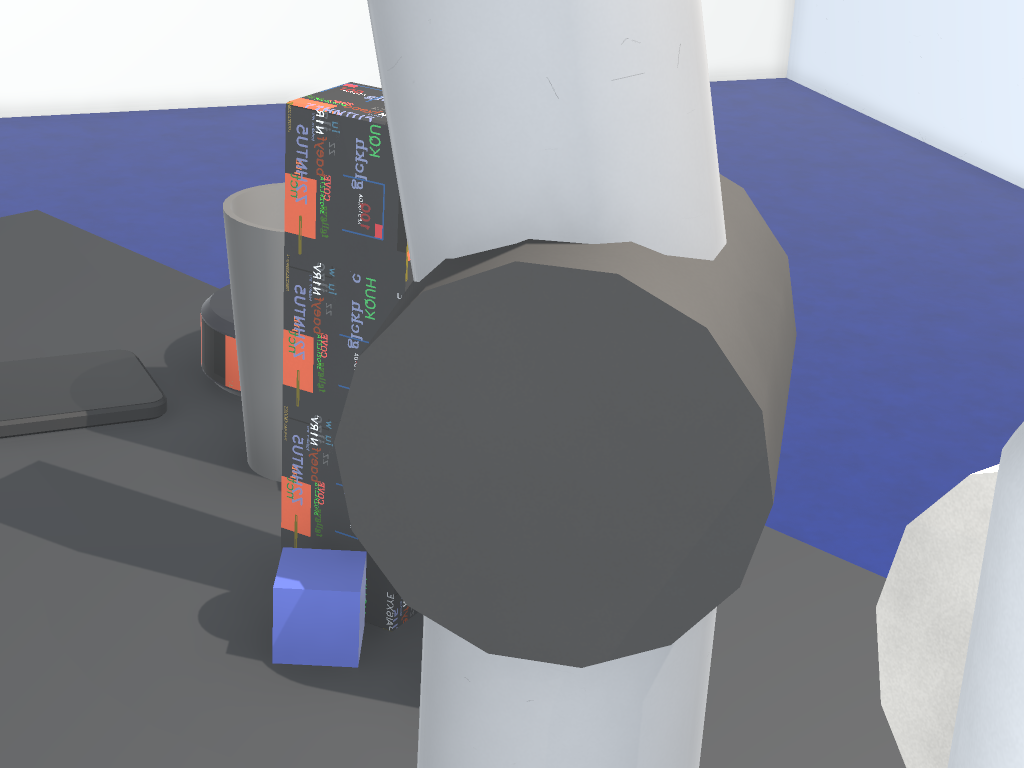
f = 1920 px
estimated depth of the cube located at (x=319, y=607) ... 66.0 cm
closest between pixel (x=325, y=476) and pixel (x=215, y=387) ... pixel (x=325, y=476)
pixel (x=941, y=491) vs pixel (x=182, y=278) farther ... pixel (x=941, y=491)
